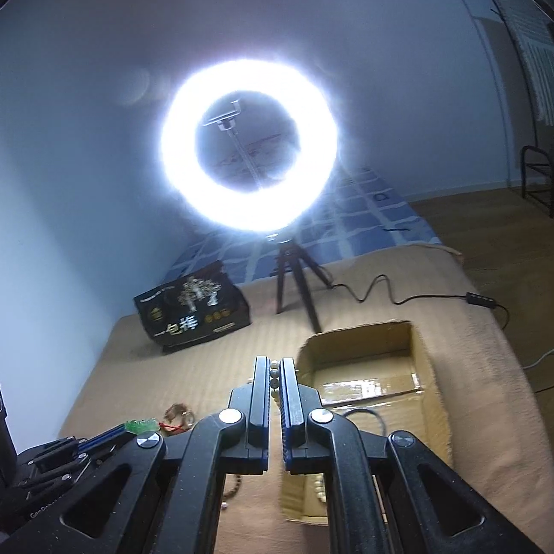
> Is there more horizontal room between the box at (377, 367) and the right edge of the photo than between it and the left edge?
no
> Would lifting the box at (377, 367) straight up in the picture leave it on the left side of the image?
no
